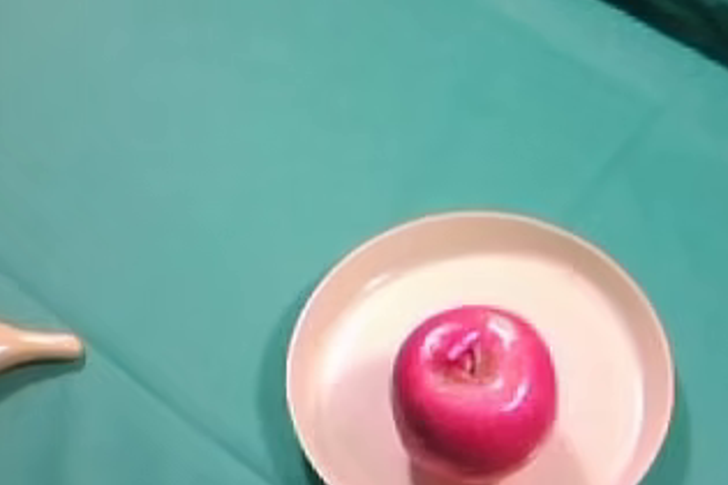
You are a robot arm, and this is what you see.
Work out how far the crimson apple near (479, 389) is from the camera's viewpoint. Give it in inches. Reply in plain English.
From where the picture was taken, the crimson apple near (479, 389) is about 18.9 in away.
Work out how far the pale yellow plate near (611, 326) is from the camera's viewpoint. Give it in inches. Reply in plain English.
From where the picture was taken, the pale yellow plate near (611, 326) is about 22.4 in away.
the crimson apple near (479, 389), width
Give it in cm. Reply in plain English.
The span of the crimson apple near (479, 389) from edge to edge is 7.1 cm.
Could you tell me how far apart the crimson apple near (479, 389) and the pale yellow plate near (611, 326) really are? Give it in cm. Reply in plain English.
In the real scene, the crimson apple near (479, 389) and the pale yellow plate near (611, 326) are separated by 11.7 cm, point to point.
